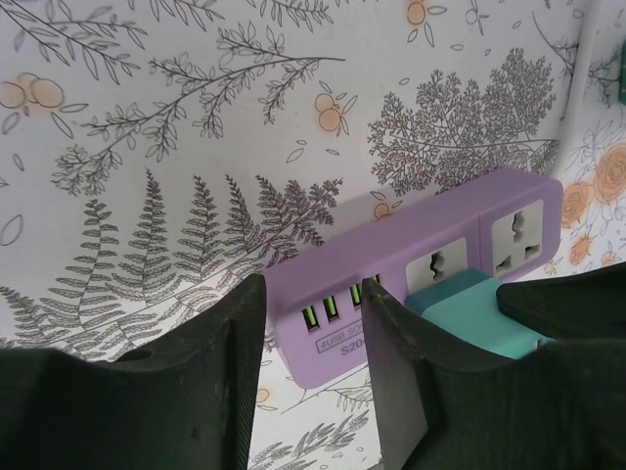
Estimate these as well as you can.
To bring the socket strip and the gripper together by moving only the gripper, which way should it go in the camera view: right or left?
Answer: right
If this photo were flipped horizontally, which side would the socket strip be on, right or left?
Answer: left
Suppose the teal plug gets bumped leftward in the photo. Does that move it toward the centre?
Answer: yes
